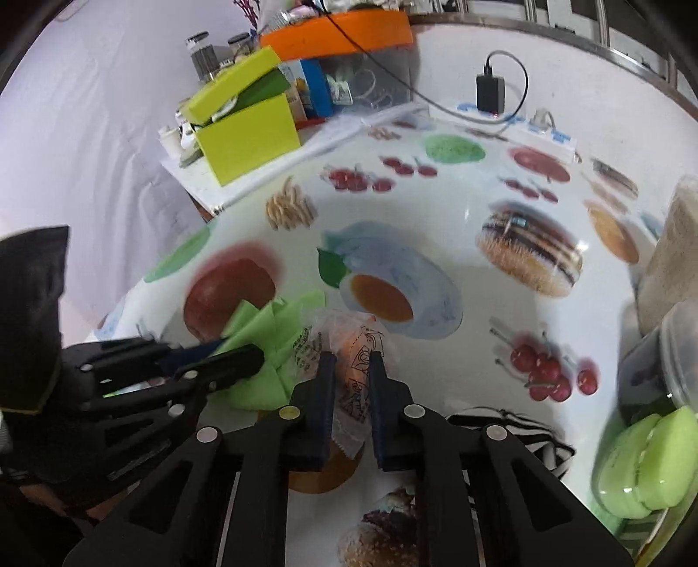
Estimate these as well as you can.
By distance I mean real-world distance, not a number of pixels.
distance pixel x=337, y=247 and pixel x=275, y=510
186 millimetres.
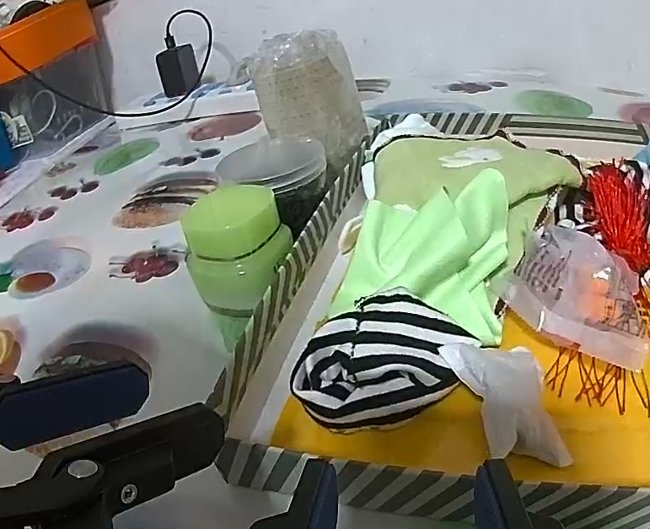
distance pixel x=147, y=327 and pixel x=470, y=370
195 millimetres.
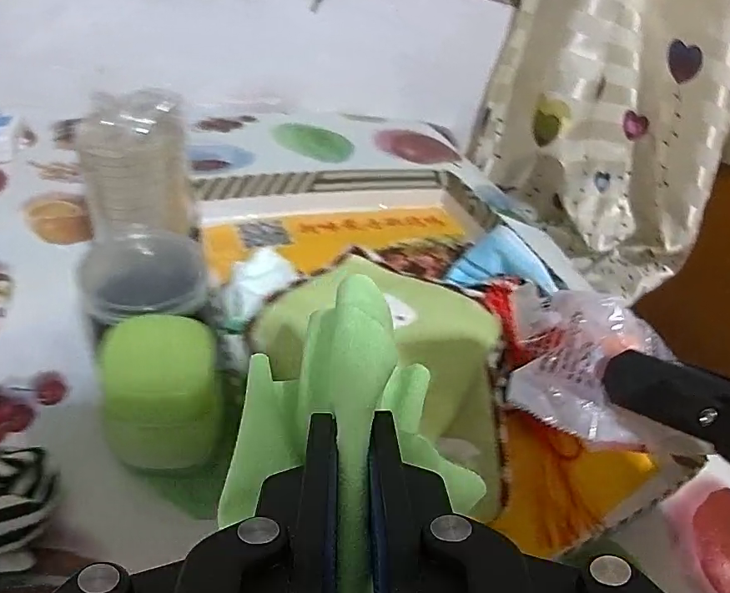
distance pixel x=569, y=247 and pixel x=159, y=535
779 millimetres.
